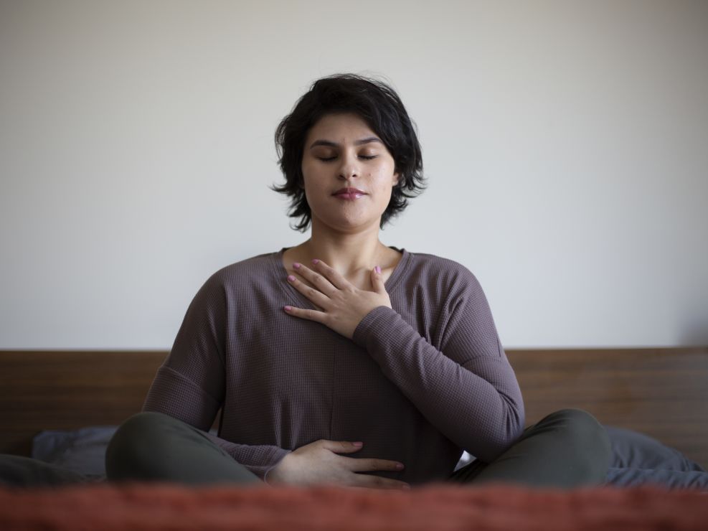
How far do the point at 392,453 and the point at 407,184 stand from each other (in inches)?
24.8

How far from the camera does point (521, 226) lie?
2454mm

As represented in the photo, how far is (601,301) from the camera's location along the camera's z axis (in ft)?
8.07

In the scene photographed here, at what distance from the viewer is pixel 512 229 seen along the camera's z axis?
96.5 inches

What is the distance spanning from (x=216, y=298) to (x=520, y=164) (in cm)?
149

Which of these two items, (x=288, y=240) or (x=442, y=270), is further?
(x=288, y=240)

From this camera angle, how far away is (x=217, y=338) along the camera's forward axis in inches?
50.9

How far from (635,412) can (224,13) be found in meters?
1.96

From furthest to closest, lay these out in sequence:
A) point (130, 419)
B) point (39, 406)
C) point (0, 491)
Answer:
point (39, 406)
point (130, 419)
point (0, 491)

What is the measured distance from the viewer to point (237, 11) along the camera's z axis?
7.87ft

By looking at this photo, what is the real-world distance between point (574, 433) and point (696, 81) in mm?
1950

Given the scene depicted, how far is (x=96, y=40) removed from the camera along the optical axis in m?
2.32

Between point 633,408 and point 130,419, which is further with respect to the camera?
point 633,408

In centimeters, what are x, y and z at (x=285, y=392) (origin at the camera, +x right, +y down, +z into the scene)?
(-13, 23, 125)

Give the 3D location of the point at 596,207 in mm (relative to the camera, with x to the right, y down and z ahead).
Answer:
(871, -210, 2474)

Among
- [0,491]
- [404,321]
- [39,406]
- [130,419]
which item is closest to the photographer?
[0,491]

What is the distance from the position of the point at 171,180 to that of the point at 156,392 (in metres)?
1.24

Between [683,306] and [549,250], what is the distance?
1.73ft

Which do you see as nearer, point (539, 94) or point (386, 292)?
point (386, 292)

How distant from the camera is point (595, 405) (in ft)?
7.50

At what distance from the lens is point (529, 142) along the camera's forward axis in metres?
2.47

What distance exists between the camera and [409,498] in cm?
56

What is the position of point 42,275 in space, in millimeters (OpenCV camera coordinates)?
(-1035, 35, 2252)
